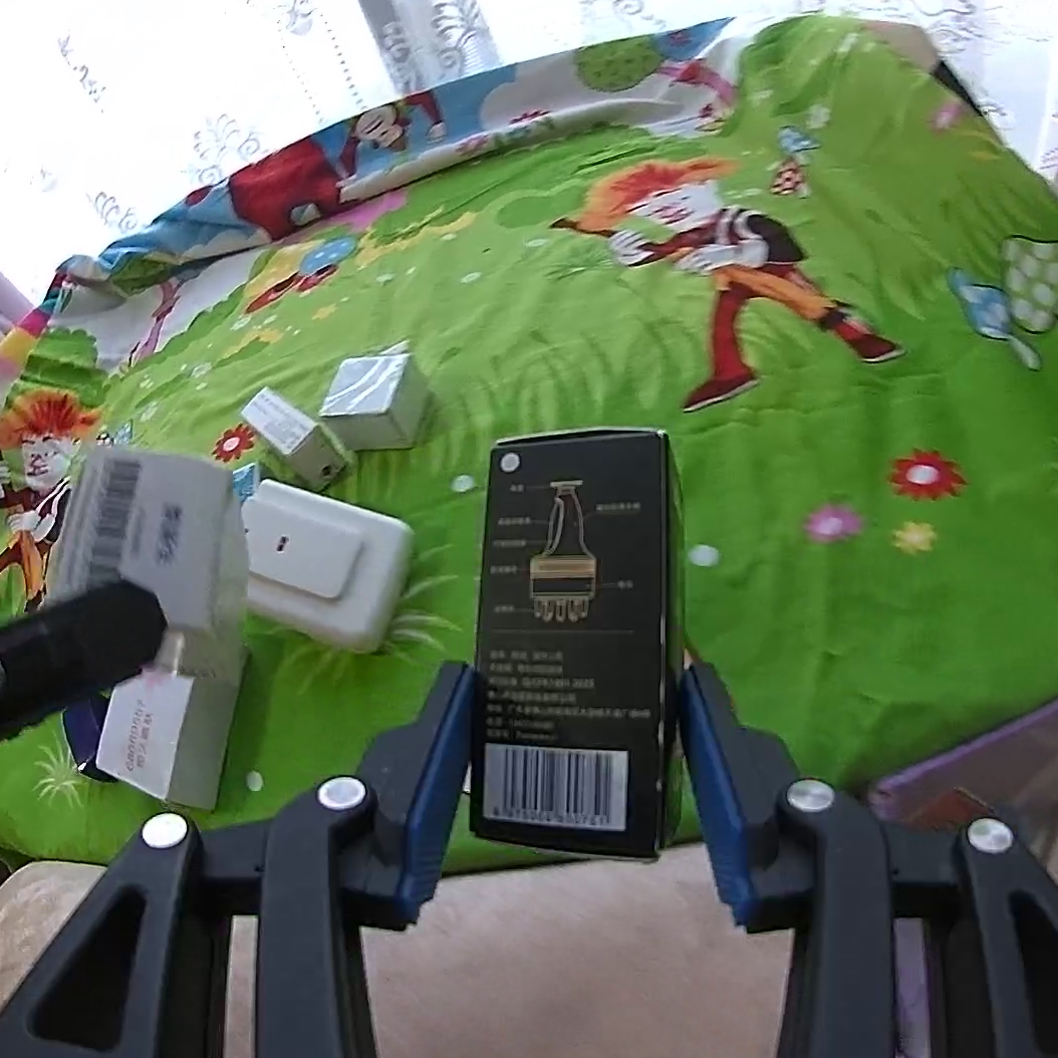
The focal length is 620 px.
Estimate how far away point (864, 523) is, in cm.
23.8
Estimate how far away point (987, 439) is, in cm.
23.8
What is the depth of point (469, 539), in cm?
28.0
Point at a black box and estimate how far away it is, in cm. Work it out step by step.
Location: (575, 634)
Opposite edges: (475, 633), (683, 647)
Size in the image = sqrt((683 - 475)^2 + (647 - 633)^2) = 208 px
Actual size ≈ 4.0 cm
Distance = focal length * actual size / size in the image = 620 * 4.0 / 208 = 11.9 cm
